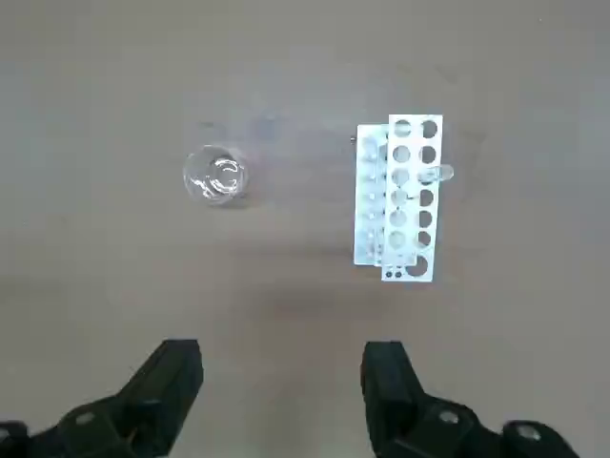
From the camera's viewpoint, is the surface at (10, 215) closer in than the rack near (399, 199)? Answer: No
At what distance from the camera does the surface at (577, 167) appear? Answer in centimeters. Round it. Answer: 57 centimeters
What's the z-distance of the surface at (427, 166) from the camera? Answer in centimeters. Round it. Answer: 47 centimeters
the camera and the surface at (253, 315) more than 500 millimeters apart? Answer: Yes
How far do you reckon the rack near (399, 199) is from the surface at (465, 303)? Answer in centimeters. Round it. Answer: 25 centimeters
